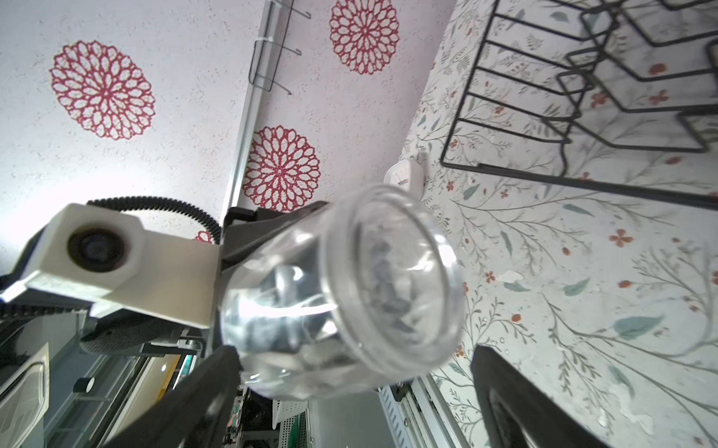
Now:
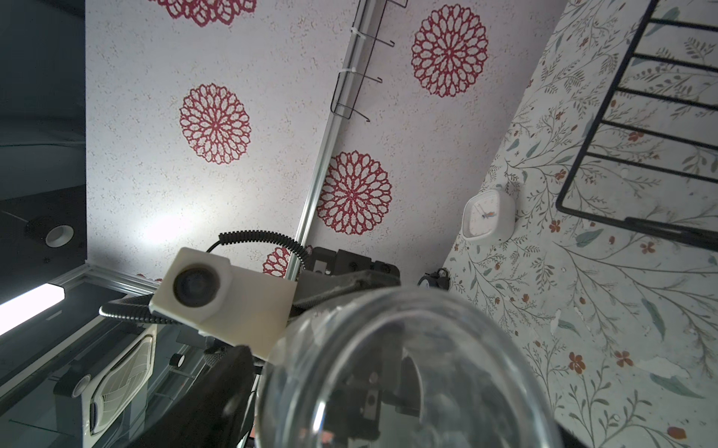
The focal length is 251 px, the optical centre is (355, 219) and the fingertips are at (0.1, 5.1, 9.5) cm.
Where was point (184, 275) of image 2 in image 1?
[80, 237]
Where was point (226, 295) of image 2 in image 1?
[141, 257]
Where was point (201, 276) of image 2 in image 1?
[103, 238]
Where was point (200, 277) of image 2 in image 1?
[102, 239]
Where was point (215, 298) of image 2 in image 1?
[128, 260]
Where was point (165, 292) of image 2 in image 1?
[58, 255]
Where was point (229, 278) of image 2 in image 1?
[142, 238]
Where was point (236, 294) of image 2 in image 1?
[152, 257]
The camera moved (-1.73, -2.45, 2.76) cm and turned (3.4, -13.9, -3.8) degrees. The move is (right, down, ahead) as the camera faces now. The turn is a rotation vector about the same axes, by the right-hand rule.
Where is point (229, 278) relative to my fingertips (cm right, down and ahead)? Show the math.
In image 1: (142, 238)
Lens distortion: small, but non-square pixels can throw off triangulation
Depth ~ 13.3 cm
Right of the camera ~ -6.7 cm
Down from the camera ~ 2.9 cm
Offset = (right, down, depth) - fingertips = (-6.7, 2.9, 13.3) - (0.1, 5.1, 9.5) = (-6.8, -2.2, 3.8) cm
Between the fingers? no
